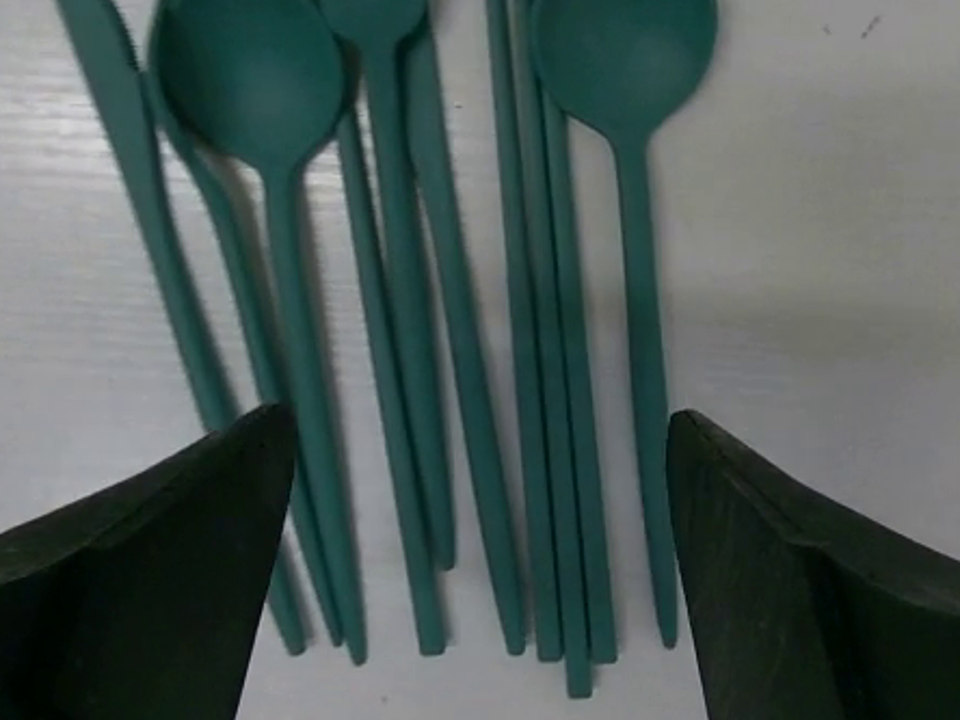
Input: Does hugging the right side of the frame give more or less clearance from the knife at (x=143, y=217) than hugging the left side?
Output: More
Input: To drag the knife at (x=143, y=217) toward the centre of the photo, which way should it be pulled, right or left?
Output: Right
